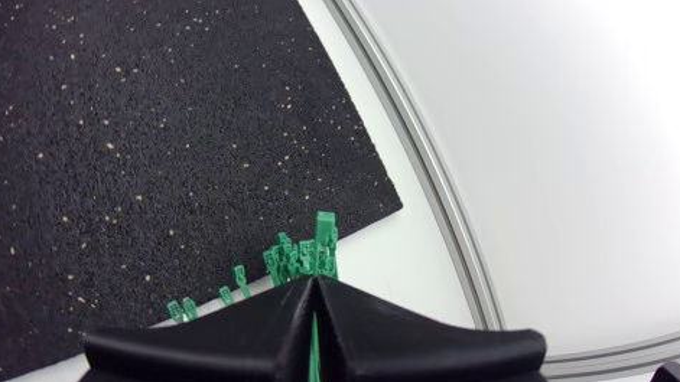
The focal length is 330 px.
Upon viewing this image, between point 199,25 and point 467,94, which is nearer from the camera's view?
point 199,25

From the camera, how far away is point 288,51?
42.3 cm

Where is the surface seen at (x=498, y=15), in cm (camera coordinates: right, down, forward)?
(23.6, -25.6, 39.0)

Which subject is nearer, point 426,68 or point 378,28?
point 426,68

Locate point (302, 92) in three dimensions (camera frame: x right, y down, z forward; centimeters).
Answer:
(-4.8, -12.8, 41.3)

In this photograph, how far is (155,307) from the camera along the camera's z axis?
23.1 cm

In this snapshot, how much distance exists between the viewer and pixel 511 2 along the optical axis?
36.9 cm

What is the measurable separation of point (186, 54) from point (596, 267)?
2.055 ft

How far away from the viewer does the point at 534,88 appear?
39.1 cm

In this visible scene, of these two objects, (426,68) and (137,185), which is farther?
(426,68)

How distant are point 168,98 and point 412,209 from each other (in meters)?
0.364

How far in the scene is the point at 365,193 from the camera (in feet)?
1.377

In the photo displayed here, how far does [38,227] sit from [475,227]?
1.901 ft

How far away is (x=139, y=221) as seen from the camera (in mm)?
246

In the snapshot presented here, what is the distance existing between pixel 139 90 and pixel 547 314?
657mm

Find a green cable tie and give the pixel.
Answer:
[324,247]

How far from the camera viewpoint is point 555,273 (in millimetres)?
427

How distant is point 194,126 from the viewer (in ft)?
1.006
